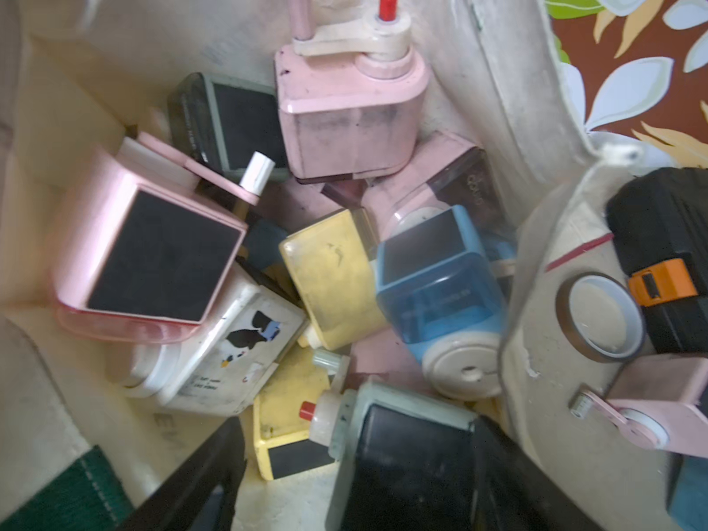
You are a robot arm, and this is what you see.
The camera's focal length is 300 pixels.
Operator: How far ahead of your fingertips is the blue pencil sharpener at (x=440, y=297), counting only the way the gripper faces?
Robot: 0.058 m
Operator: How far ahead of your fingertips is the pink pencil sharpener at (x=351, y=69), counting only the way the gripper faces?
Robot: 0.122 m
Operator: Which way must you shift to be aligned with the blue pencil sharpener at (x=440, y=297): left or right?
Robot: Right
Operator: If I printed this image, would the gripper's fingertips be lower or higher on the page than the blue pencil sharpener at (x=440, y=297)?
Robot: Lower
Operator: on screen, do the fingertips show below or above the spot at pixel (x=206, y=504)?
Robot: Above
